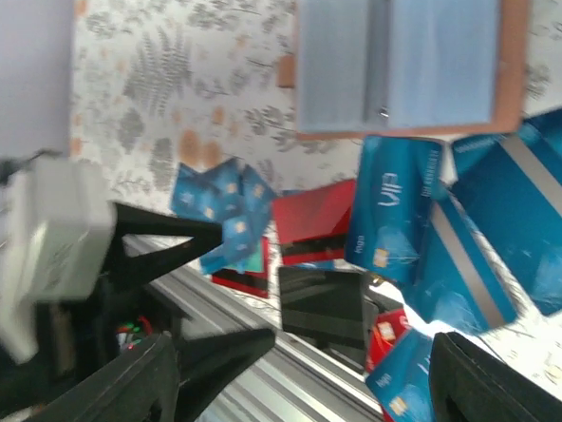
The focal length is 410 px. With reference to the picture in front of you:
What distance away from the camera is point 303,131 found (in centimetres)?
29.0

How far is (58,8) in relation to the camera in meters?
0.636

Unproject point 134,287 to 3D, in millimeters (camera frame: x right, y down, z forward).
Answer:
(-90, 47, 255)

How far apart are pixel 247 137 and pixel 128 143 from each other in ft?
0.764

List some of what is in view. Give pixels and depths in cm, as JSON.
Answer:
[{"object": "blue cards", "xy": [465, 244], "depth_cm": 22.5}]

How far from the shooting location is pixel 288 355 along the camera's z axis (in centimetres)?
33.7

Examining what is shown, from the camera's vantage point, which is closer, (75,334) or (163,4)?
(75,334)

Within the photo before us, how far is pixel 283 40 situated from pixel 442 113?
0.509 feet

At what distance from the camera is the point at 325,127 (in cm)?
27.6

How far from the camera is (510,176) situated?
0.207 meters

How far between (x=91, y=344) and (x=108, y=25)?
486 millimetres

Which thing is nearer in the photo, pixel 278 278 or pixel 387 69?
pixel 387 69

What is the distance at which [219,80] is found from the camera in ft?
1.253

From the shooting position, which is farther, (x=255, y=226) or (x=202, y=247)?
(x=255, y=226)

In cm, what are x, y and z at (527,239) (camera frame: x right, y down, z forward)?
(12.7, 1.5, 20.3)

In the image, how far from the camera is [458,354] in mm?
79

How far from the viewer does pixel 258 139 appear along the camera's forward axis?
0.348m

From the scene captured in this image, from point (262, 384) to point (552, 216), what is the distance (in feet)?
0.879
